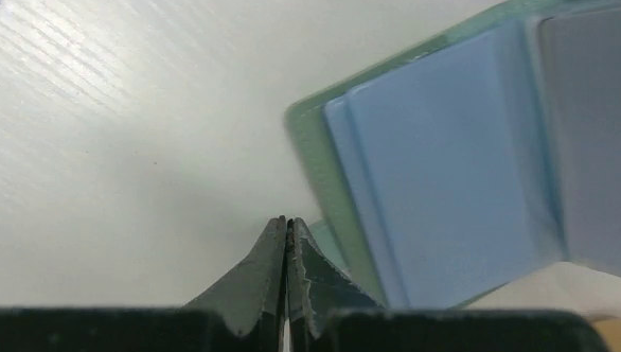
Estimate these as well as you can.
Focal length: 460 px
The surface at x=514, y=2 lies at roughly 15.4 centimetres from the camera.
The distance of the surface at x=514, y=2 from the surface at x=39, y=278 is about 17.6 centimetres.
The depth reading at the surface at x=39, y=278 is 13.7 centimetres.
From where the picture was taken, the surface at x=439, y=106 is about 15.0 centimetres away.
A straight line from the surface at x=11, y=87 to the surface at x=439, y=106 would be 12.6 centimetres long.
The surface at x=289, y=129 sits 14.6 centimetres from the camera.
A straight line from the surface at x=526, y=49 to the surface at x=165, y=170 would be 12.2 centimetres long.
